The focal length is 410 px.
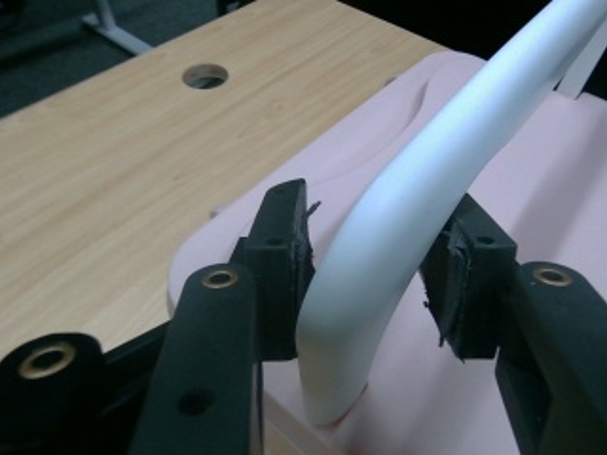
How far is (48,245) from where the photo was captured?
1.063ft

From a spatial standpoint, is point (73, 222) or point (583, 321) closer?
point (583, 321)

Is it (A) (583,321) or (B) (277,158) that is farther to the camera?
(B) (277,158)

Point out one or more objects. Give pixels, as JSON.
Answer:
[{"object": "pink lid", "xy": [581, 217]}]

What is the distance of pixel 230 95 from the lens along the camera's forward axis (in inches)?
17.36

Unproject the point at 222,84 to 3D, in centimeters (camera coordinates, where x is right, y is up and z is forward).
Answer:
(-8.6, 15.5, 45.3)

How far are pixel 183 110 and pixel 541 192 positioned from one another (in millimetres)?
343

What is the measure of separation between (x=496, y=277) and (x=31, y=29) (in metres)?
2.115

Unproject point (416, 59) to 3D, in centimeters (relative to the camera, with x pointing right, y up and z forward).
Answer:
(13.7, 20.3, 48.8)

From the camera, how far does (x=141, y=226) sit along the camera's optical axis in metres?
0.336

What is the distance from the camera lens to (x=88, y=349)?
64 millimetres

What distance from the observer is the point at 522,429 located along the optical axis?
0.068m

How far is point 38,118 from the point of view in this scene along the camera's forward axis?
414 millimetres

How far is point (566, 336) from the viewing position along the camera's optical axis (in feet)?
0.191

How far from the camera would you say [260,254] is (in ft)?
0.268

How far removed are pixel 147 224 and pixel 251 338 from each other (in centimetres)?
29.8

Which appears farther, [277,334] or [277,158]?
[277,158]

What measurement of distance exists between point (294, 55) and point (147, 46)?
1311mm
